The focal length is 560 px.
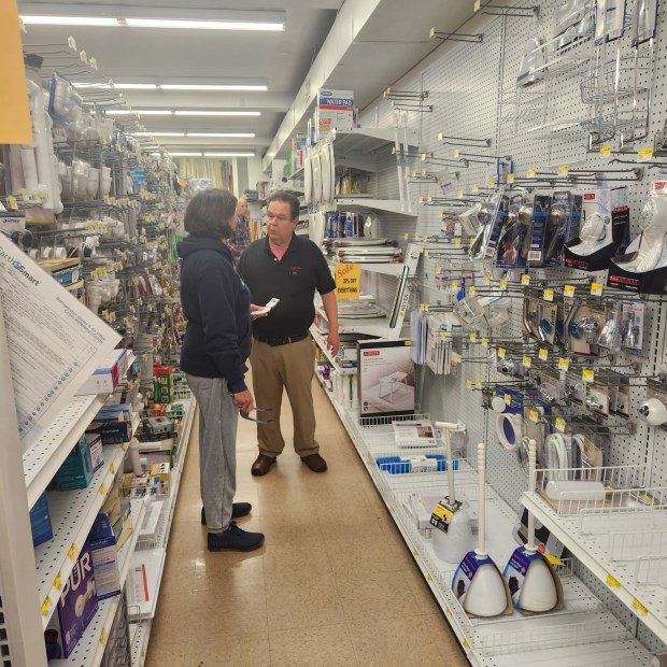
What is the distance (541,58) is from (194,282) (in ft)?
5.73

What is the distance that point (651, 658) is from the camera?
180 cm

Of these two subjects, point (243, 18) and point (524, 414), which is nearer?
point (524, 414)

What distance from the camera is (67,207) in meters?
2.53

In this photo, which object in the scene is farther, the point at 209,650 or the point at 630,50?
the point at 209,650

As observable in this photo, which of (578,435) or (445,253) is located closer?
(578,435)

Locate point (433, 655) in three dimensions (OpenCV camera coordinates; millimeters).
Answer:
(393, 1273, 2221)

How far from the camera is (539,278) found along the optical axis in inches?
96.0

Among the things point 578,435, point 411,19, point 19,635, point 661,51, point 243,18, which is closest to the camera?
point 19,635

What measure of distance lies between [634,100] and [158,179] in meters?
4.20

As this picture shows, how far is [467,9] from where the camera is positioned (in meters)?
2.95

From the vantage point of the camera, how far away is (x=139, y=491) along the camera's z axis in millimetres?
3090

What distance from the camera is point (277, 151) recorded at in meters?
10.7

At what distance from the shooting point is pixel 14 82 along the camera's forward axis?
798 millimetres

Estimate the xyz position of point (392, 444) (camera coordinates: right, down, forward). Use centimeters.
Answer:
(39, 74, 374)

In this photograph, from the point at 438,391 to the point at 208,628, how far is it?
7.20 feet

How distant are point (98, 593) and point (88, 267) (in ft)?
4.83

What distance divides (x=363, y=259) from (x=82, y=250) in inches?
91.8

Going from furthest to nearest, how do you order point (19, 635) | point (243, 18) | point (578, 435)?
point (243, 18) → point (578, 435) → point (19, 635)

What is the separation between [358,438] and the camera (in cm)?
397

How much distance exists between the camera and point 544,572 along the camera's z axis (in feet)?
6.86

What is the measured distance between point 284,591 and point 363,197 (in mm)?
3141

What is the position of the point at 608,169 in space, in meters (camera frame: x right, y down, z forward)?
(0.98, -0.58, 2.00)
